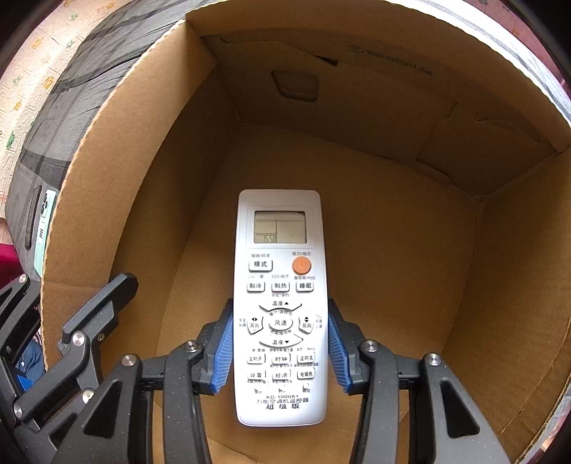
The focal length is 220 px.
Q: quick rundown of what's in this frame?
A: A wrist-view shot looking down into an open brown cardboard box. A white remote with a small screen and many buttons sits between the blue-tipped jaws of a black gripper. Some dark fabric and patterned surface show outside the box at the upper left.
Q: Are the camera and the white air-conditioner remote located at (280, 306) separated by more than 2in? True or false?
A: true
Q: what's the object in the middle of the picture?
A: It's a white remote control with a small display and Chinese-labelled buttons.
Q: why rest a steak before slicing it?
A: Resting helps the meat hold on to more of its juices when you cut it.
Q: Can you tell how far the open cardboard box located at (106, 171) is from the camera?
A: around 2.7in
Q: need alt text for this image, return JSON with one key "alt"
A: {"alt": "A black gripper with blue fingertips around a white remote control inside an open cardboard box"}
